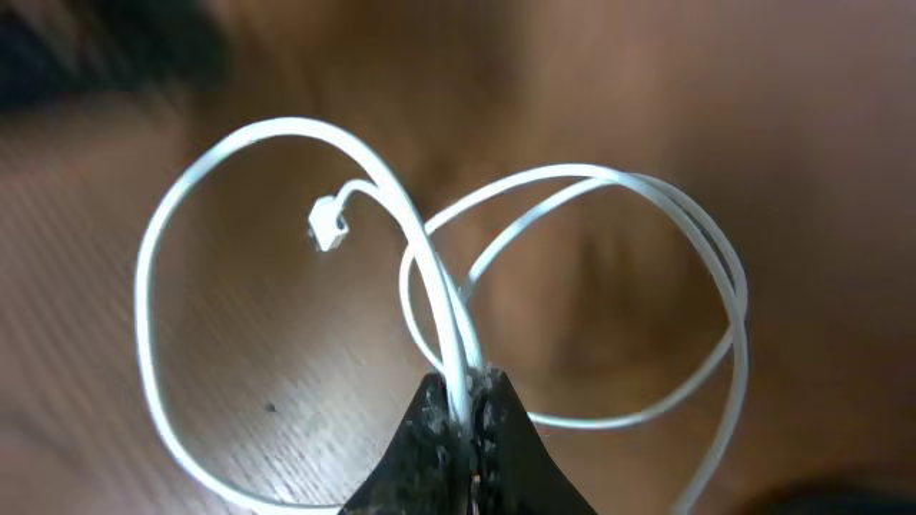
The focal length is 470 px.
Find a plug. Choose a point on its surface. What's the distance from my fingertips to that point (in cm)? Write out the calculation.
Where the fingertips would meet: at (452, 426), depth ≈ 9.5 cm
Plug: at (329, 229), depth ≈ 21.6 cm
Forward = object depth - fingertip depth = 21.6 - 9.5 = 12.1 cm
Right of the fingertips ≈ -5.7 cm
Down from the fingertips ≈ -4.7 cm
Straight-line distance = sqrt(forward^2 + right^2 + down^2) = sqrt(12.1^2 + (-5.7)^2 + (-4.7)^2) = 14.2 cm
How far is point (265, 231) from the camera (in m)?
0.22
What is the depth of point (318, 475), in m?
0.20
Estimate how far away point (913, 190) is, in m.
0.21
